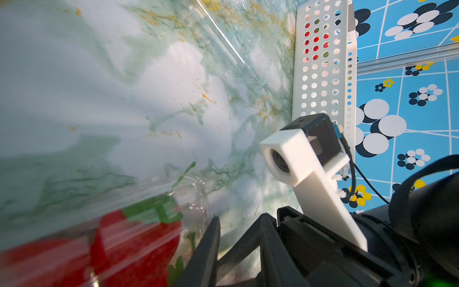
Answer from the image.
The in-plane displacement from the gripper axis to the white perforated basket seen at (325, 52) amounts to 0.14 meters to the right and 0.08 meters up.
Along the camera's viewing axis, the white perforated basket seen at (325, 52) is 0.26 meters out.
